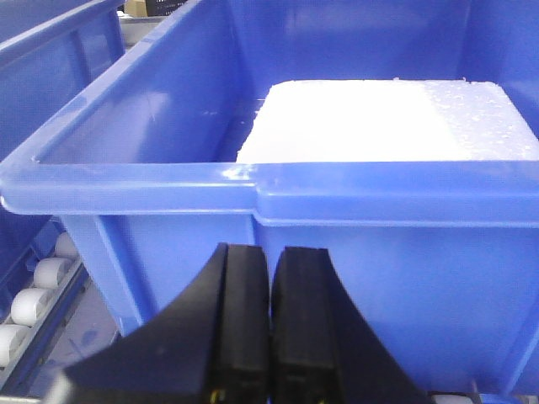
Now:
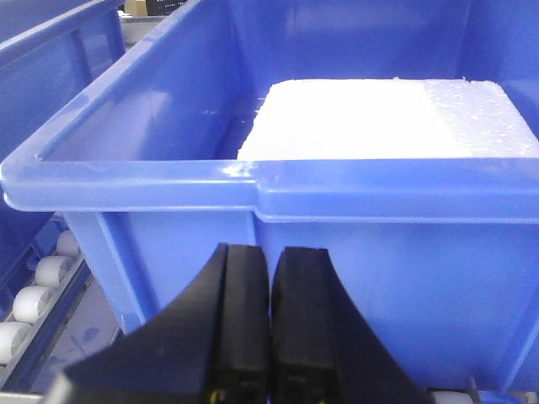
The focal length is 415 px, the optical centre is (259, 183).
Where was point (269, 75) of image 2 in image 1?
[268, 76]
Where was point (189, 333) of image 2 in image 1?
on the gripper
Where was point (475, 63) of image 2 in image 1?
[475, 64]
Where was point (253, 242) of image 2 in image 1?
[253, 244]
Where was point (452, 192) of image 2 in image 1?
[454, 195]
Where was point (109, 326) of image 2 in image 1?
[108, 328]
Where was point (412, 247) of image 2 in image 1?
[413, 251]
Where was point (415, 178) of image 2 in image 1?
[416, 181]
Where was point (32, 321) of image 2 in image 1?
[30, 324]
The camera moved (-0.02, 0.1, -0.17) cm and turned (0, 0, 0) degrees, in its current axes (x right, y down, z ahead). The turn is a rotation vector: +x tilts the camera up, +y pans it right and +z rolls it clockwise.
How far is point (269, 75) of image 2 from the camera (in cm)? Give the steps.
In image 1: (268, 76)
Lens distortion: small
With the camera's turn undone = (268, 76) rotated by (0, 0, 0) degrees = (268, 76)
Shift in x = 268 - 269 = -1 px, too small to triangulate
Depth by eye ≈ 60.7 cm
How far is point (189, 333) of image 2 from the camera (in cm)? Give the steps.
In image 1: it moves with the camera, so can't triangulate
Depth by eye ≈ 7.5 cm
